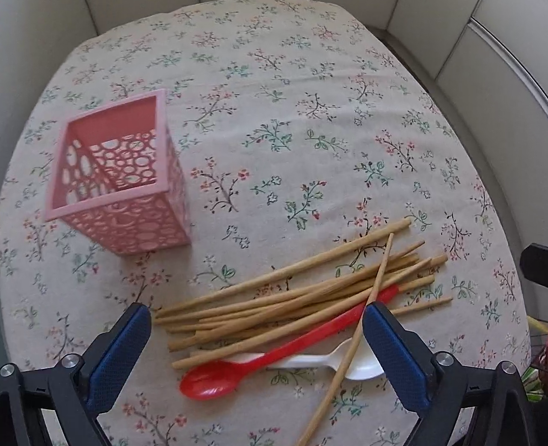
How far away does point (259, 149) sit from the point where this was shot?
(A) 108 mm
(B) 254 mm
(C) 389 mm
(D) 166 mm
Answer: (B)
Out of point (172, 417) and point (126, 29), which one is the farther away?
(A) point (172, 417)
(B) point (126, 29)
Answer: (B)
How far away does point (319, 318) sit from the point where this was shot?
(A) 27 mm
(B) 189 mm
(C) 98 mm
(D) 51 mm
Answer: (B)
